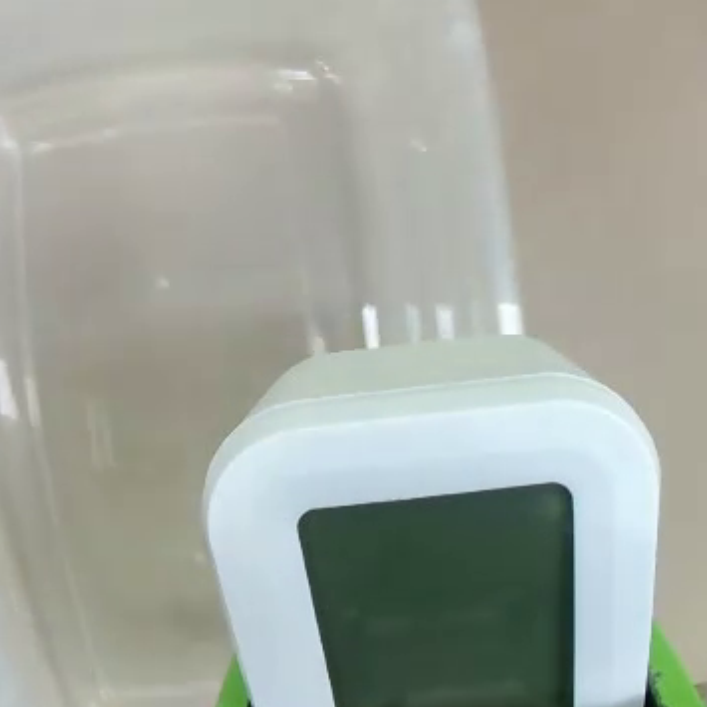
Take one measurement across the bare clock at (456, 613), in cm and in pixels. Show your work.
Physical size: about 6.6 cm
Edge pixels: (231, 622), (649, 606)
Size in pixels = sqrt((649 - 231)^2 + (622 - 606)^2) = 418 px
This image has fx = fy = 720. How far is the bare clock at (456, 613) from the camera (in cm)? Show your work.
Distance from the camera = focal length * physical size / size in pixels = 720 * 6.6 / 418 = 11.4 cm
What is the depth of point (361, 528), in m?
0.102
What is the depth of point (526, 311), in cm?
30.7
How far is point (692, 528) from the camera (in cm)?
34.4
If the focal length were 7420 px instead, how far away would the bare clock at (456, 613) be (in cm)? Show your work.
Distance from the camera = focal length * physical size / size in pixels = 7420 * 6.6 / 418 = 117.2 cm
